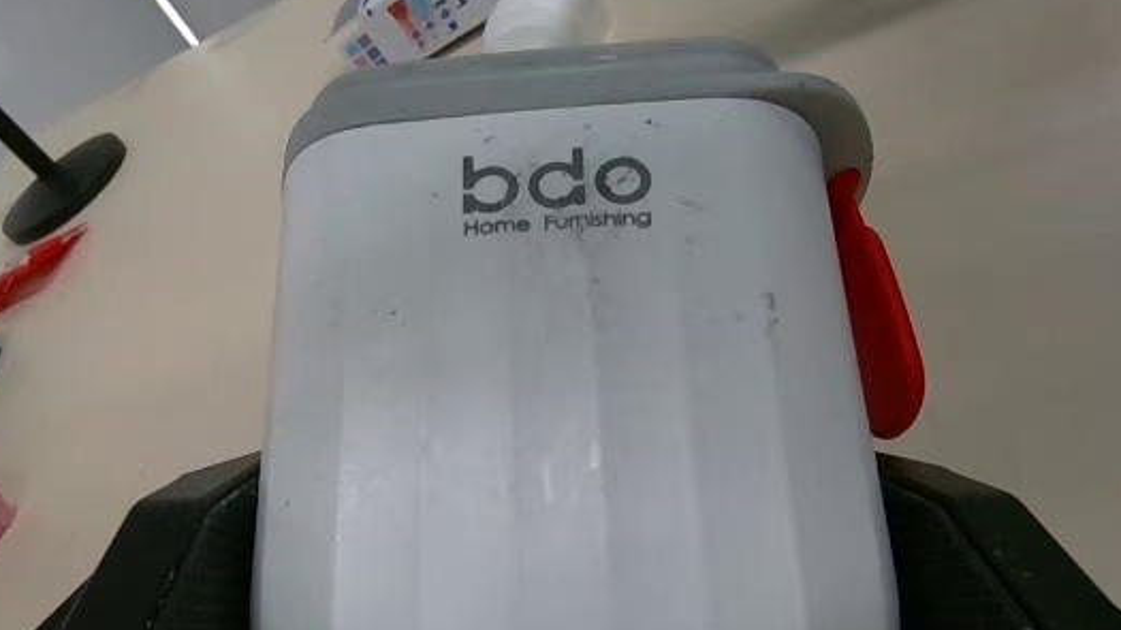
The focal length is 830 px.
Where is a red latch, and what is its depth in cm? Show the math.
Pixel: (880, 327)
Edge pixels: (855, 171), (902, 430)
Apparent span = sqrt((902 - 855)^2 + (430 - 171)^2) = 263 px
Actual span ≈ 3.0 cm
Distance from the camera = focal length * actual span / apparent span = 830 * 3.0 / 263 = 9.5 cm
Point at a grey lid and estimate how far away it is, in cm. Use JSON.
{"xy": [709, 67], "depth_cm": 8.9}
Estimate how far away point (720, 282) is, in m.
0.079
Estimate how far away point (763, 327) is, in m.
0.078
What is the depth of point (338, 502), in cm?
7.6
